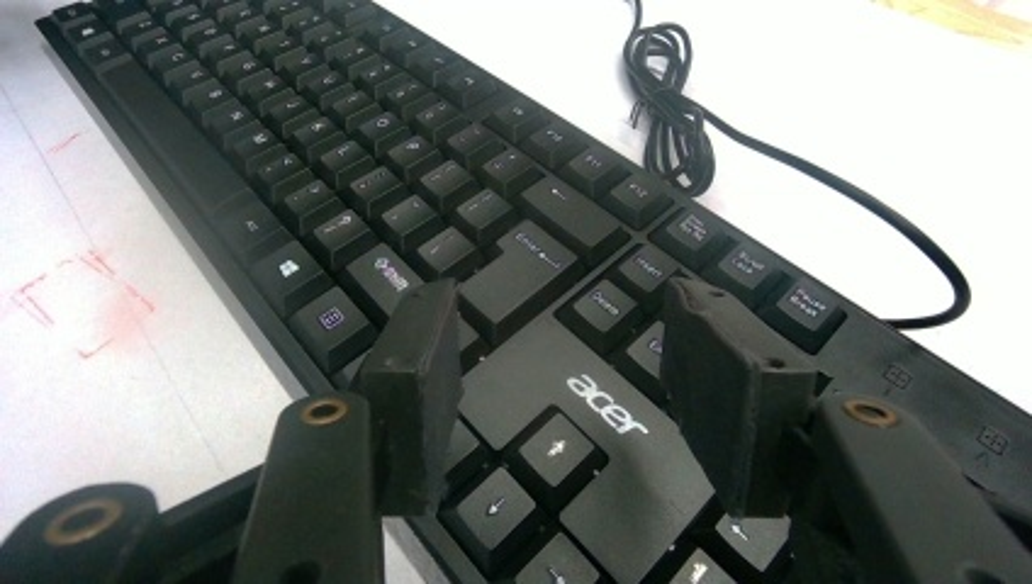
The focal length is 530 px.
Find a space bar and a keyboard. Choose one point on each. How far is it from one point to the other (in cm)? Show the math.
Space bar: at (205, 176), depth ~ 18.1 cm
Keyboard: at (363, 173), depth ~ 18.0 cm
Offset in the image plane ~ 5.5 cm
Depth offset = 18.1 - 18.0 = 0.1 cm
Distance = sqrt(offset in the image plane**2 + depth offset**2) = sqrt(5.5**2 + 0.1**2) = 5.5 cm
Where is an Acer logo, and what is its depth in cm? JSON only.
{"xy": [582, 383], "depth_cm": 13.6}
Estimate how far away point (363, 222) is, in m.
0.164
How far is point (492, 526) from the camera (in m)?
0.114
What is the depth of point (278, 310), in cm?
14.9
